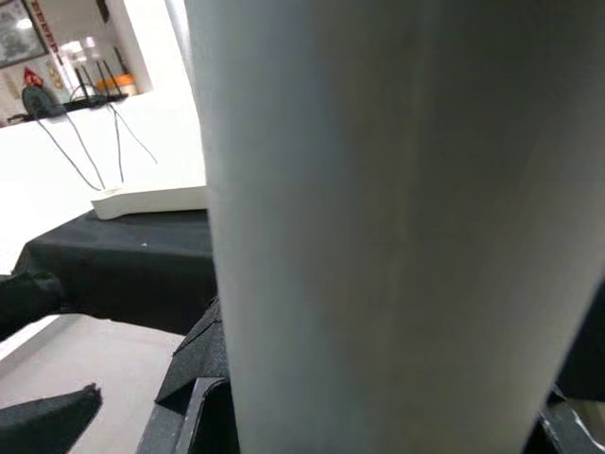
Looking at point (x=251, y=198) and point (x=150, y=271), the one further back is point (x=150, y=271).
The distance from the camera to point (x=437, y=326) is 1.7in.
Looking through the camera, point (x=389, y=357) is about 1.8in away.
